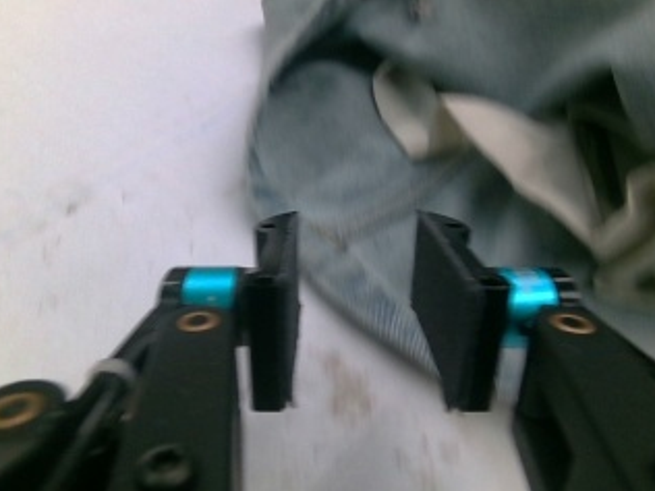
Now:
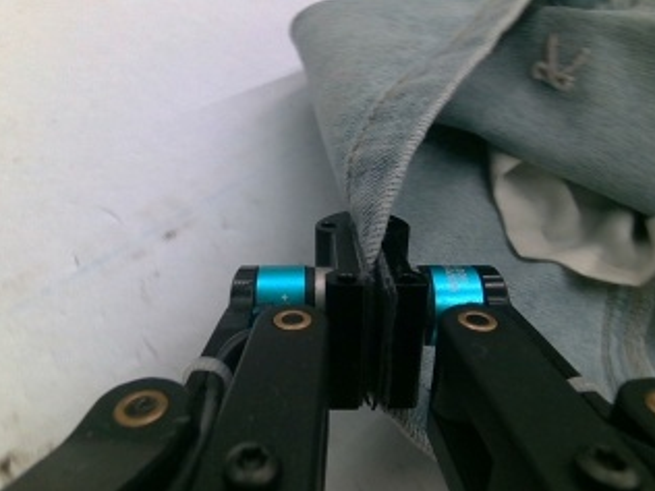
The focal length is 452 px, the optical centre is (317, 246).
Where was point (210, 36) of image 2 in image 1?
[114, 49]
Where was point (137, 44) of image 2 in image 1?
[45, 60]
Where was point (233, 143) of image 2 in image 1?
[133, 133]
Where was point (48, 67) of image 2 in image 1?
out of view
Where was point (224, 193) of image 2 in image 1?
[124, 173]
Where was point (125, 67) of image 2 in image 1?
[32, 79]
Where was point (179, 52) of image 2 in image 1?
[84, 64]
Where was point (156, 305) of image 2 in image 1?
[57, 265]
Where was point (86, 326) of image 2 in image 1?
out of view
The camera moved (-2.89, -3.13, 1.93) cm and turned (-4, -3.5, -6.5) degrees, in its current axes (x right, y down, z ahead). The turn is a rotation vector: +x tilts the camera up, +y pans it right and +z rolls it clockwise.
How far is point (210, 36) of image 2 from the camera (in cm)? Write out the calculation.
Same point in image 1: (114, 49)
Lens distortion: small
With the camera's turn undone = (114, 49) rotated by (4, 3.5, 6.5) degrees = (165, -5)
Disparity in x = 165 - 210 = -45 px
Pixels from centre = 165 - 317 = -152 px
Depth = (focal length * move right - pixels from centre * move ahead) / disparity = (452 * (-2.89) - (-152) * 1.93) / (-45) = (-1306.28 - (-293.36)) / (-45) = -1012.92 / (-45) = 22.5 cm
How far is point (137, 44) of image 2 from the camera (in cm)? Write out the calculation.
Same point in image 1: (45, 60)
Lens distortion: small
With the camera's turn undone = (45, 60) rotated by (4, 3.5, 6.5) degrees = (97, 0)
Disparity in y = 0 - 44 = -44 px
Pixels from centre = 0 - 246 = -246 px
Depth = (focal length * move down - pixels from centre * move ahead) / disparity = (452 * (-3.13) - (-246) * 1.93) / (-44) = (-1414.76 - (-474.78)) / (-44) = -939.98 / (-44) = 21.4 cm
